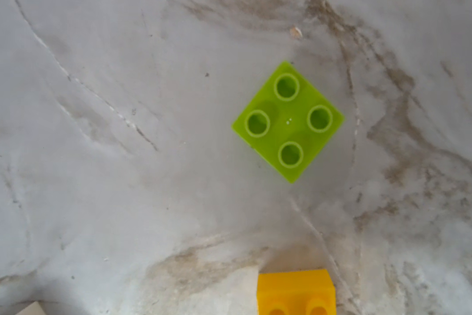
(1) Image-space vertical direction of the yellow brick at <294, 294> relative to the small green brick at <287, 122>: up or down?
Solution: down
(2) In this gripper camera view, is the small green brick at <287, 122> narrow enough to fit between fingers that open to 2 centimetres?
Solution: no
